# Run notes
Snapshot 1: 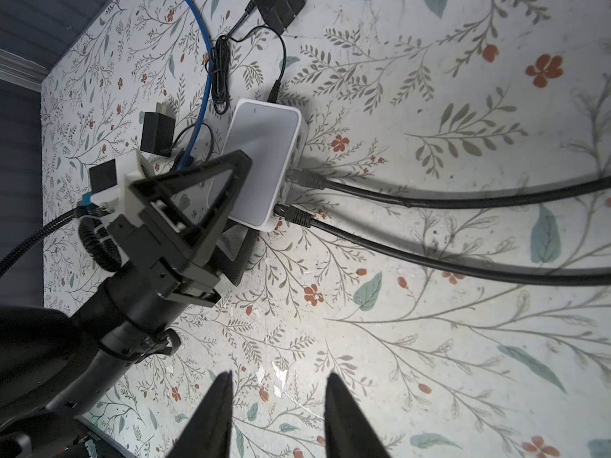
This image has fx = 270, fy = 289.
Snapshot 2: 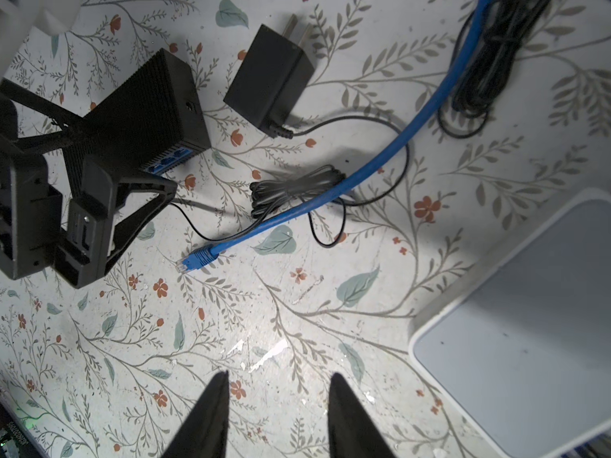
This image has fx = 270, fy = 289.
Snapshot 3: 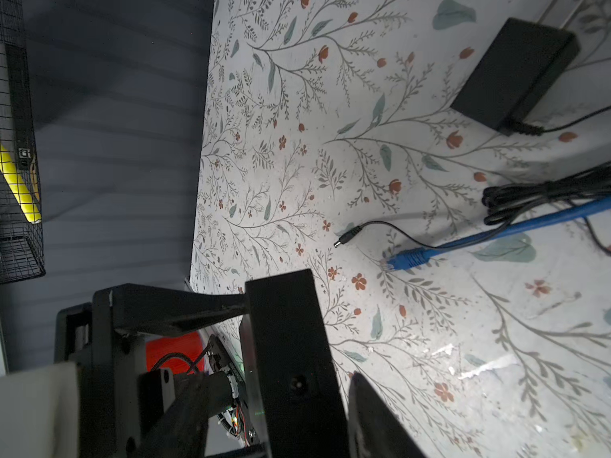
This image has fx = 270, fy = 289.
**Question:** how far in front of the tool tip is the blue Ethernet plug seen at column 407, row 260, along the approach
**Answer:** 0.122 m

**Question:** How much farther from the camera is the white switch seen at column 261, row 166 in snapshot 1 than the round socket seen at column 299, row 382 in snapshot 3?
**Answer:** 0.156 m

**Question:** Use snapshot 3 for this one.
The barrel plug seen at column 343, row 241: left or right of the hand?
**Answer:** right

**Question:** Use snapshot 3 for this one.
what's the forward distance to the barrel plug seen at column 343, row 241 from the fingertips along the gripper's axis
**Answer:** 0.183 m

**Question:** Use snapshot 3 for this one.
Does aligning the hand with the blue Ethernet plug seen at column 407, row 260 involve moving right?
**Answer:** yes

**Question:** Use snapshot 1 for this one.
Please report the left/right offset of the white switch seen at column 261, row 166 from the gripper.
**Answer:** 0.013 m to the left

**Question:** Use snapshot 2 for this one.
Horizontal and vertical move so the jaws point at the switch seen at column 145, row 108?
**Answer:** 0.094 m to the left, 0.076 m up

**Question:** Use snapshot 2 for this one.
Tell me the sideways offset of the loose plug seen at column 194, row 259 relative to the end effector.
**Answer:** 0.062 m to the left

